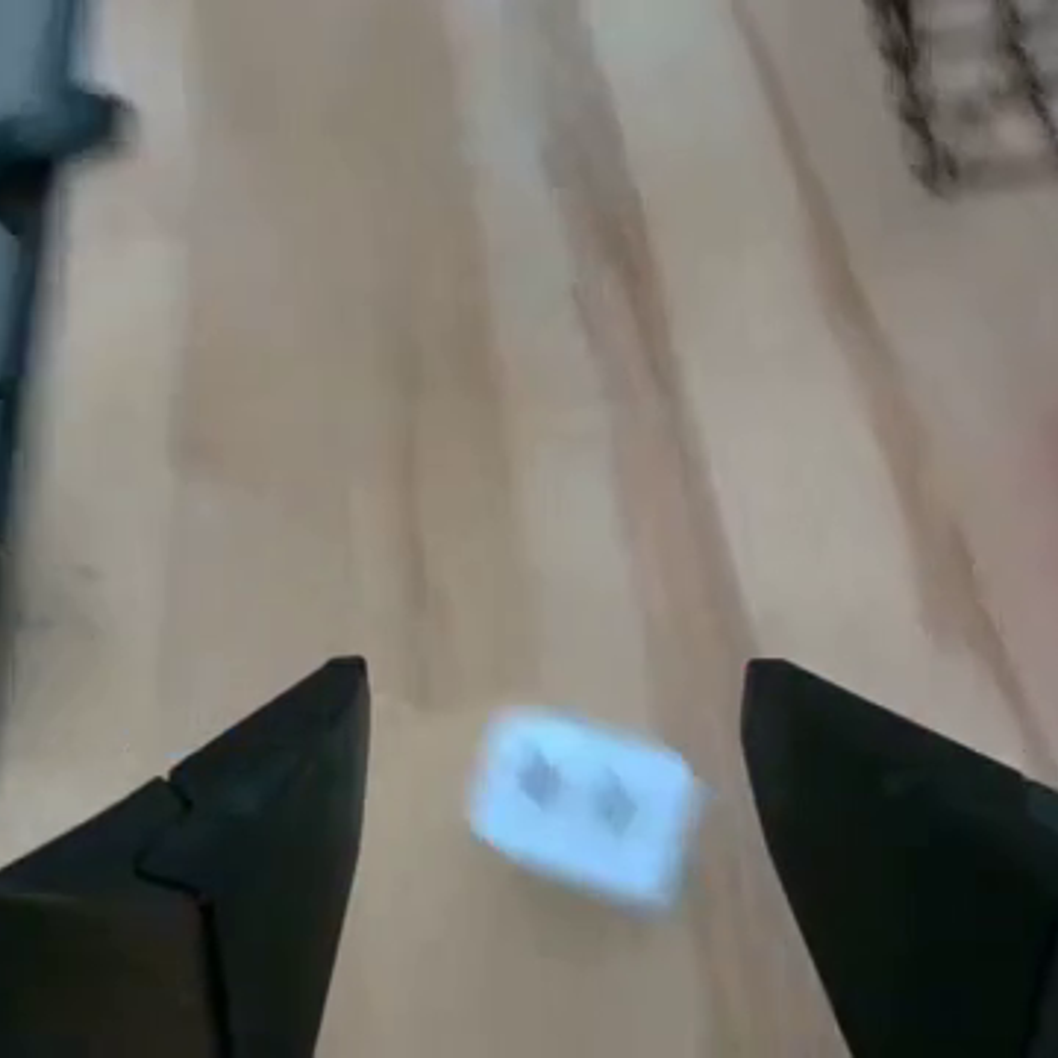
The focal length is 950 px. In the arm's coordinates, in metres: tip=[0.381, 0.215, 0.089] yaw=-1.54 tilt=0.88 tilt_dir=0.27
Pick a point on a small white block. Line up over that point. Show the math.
Small white block: at (586, 792)
Where the gripper would land: (605, 787)
Error right in the image ≈ -0.003 m
Error up in the image ≈ 0.000 m
Image right, in the arm's axes = (cos(yaw), sin(yaw)) = (cos(-1.54), sin(-1.54)) = (0.031, -1.000)
Image up, in the arm's axes = (-sin(yaw), cos(yaw)) = (1.000, 0.031)
Move = error right * image right + error up * image up = -0.003 * (0.031, -1.000) + 0.000 * (1.000, 0.031) = (0.000, 0.003) m
Goal = tip + move = (0.381, 0.215) + (0.000, 0.003) = (0.381, 0.218) m
Length of the move = sqrt(0.000^2 + 0.003^2) = 0.003 m
Lined up before the move (within 0.02 m)? 0.003 < 0.02, so yes
